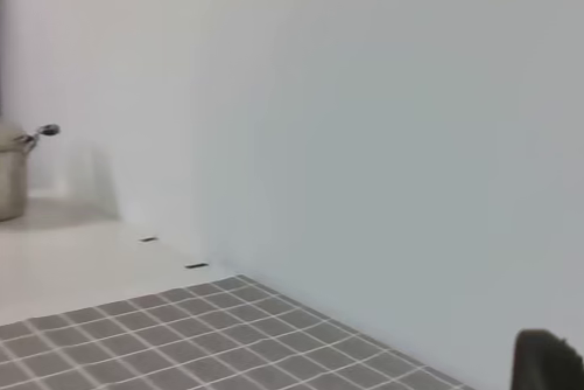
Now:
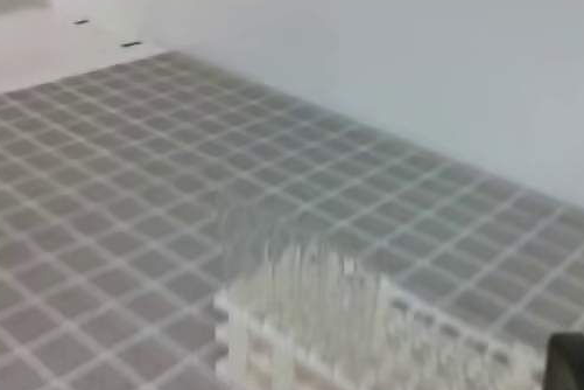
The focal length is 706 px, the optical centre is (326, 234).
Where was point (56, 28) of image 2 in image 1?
[120, 244]
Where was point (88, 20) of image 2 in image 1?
[155, 237]
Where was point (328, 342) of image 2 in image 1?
out of view
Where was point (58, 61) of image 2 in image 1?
[110, 281]
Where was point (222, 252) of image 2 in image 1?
out of view
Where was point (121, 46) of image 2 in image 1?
[186, 267]
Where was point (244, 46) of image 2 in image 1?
[323, 276]
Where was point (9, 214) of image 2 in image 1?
out of view
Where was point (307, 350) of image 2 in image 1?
out of view
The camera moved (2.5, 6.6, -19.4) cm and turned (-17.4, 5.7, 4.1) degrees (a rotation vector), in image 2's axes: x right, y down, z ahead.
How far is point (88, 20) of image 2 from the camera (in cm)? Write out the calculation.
In image 1: (155, 237)
Lens distortion: small
Without the rotation = (155, 237) rotated by (17.4, -5.7, -4.1) degrees = (61, 29)
Parallax in x = 61 - 88 = -27 px
Pixels from centre = 61 - 326 = -265 px
Depth = (focal length * move right - pixels from centre * move ahead) / parallax = (706 * 2.5 - (-265) * (-19.4)) / (-27) = (1765 - 5141) / (-27) = -3376 / (-27) = 125.0 cm
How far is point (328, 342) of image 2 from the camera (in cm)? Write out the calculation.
In image 1: out of view, so can't triangulate
Estimated depth: about 45.1 cm
